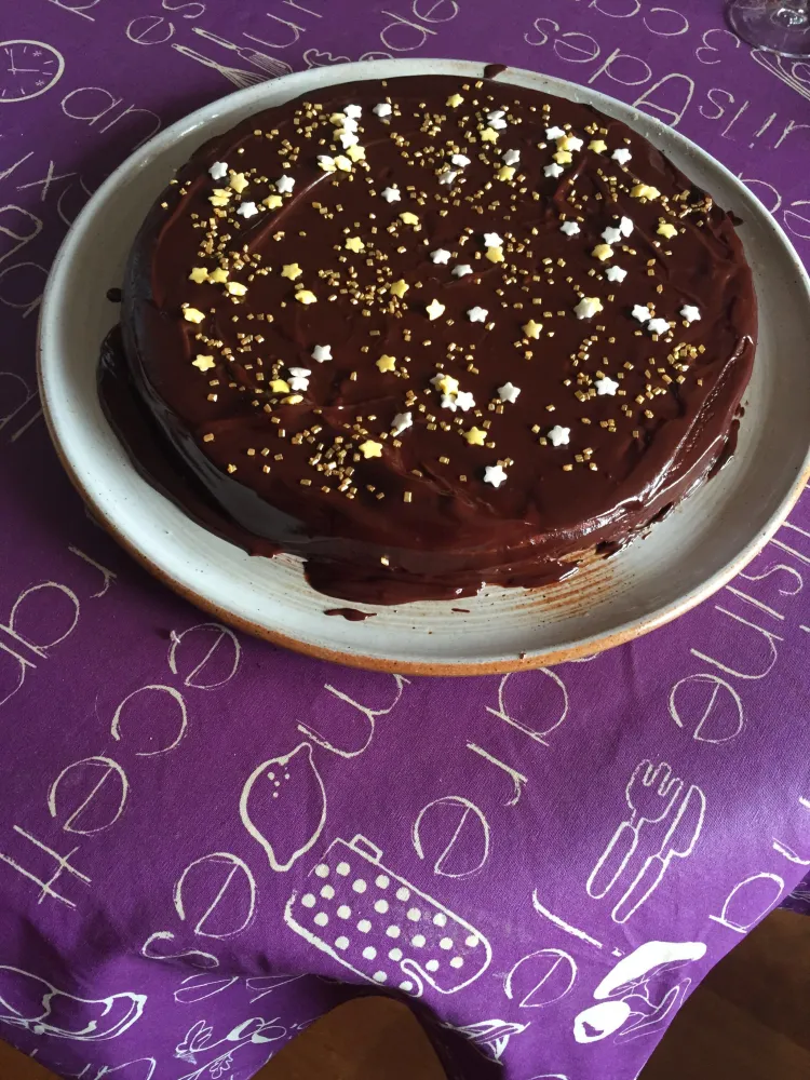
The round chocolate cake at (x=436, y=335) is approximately 23.5cm in width.
